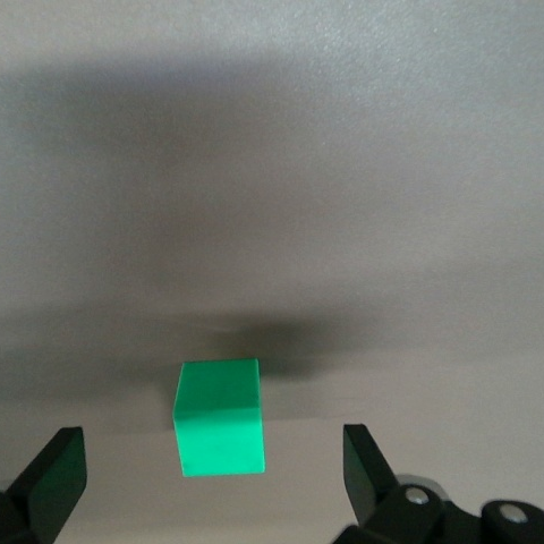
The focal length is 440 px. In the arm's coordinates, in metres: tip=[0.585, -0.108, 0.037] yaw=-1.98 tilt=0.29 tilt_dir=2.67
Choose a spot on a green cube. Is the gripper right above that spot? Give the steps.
Green cube: at (217, 408)
Going straight down, the gripper lands at: (218, 397)
Error right in the image: about -0.001 m
Error up in the image: about -0.003 m
Image right, in the arm's axes = (cos(yaw), sin(yaw)) = (cos(-1.98), sin(-1.98)) = (-0.398, -0.917)
Image up, in the arm's axes = (-sin(yaw), cos(yaw)) = (0.917, -0.398)
Move = error right * image right + error up * image up = -0.001 * (-0.398, -0.917) + (-0.003) * (0.917, -0.398) = (-0.002, 0.002) m
Goal = tip + move = (0.585, -0.108) + (-0.002, 0.002) = (0.583, -0.106) m
Distance to move = sqrt((-0.002)^2 + 0.002^2) = 0.003 m
Lined up (within 0.02 m)? 0.003 < 0.02, so yes
